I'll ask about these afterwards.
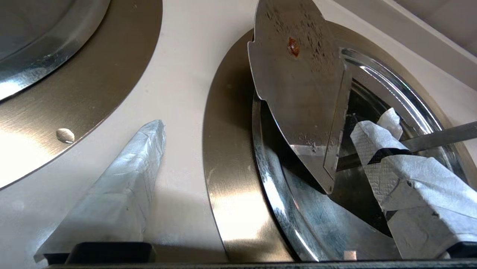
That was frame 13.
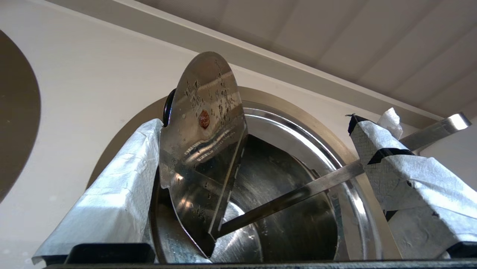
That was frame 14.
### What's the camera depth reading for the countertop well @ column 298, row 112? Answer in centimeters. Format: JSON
{"value_cm": 29.7}

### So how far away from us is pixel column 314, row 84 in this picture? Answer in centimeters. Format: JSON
{"value_cm": 33.0}

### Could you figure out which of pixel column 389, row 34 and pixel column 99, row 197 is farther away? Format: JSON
{"value": "pixel column 389, row 34"}

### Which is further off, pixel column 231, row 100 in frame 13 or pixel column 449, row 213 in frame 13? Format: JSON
{"value": "pixel column 231, row 100 in frame 13"}

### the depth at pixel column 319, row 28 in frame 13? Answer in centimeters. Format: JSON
{"value_cm": 19.2}

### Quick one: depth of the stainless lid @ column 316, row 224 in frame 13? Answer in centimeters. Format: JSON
{"value_cm": 15.2}

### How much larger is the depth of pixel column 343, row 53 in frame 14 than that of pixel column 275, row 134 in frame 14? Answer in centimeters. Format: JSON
{"value_cm": 4.6}

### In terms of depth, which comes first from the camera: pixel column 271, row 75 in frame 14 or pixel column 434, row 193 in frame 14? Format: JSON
{"value": "pixel column 434, row 193 in frame 14"}

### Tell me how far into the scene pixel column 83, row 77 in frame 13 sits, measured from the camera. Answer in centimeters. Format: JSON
{"value_cm": 13.0}

